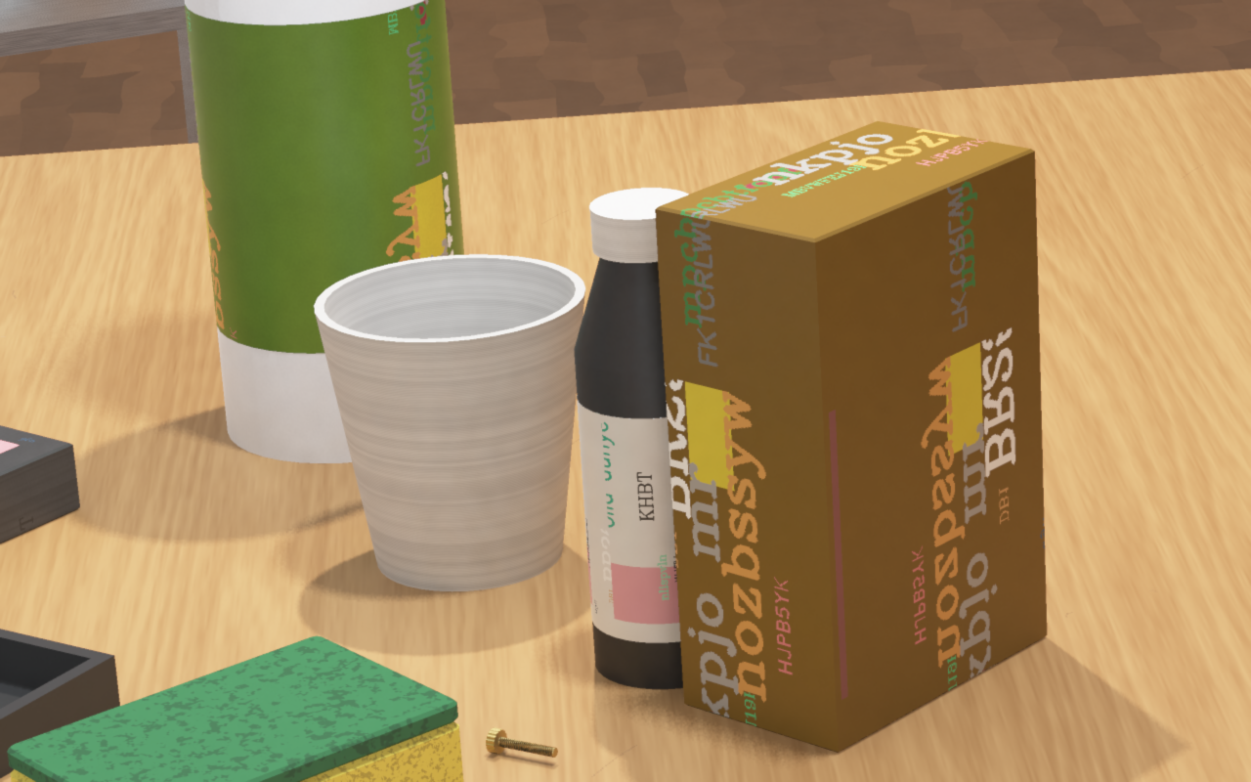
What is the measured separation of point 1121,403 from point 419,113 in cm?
26.2

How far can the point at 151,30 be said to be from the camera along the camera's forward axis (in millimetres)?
2680

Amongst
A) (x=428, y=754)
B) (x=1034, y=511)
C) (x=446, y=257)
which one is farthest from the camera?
(x=446, y=257)

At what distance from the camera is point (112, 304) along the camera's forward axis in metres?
1.536

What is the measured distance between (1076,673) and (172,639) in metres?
0.279

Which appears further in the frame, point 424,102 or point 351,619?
point 424,102

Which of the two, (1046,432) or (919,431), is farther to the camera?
(1046,432)

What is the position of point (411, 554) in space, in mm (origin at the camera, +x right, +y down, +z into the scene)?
(-67, 51, 1241)

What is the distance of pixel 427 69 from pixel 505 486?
17.4 cm

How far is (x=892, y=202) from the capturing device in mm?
1090

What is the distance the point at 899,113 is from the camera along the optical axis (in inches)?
67.74

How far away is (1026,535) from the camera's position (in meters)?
1.164

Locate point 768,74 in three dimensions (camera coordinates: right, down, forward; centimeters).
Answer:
(15.1, -33.3, 416.4)

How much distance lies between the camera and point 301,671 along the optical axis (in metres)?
1.109

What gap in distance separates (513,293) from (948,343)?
0.204 m

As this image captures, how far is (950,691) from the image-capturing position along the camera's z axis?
3.772ft

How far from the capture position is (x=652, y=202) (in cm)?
113.6

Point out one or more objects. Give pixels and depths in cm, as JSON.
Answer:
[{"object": "box", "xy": [854, 428], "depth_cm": 109.1}, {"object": "cup", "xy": [457, 412], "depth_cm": 121.3}]
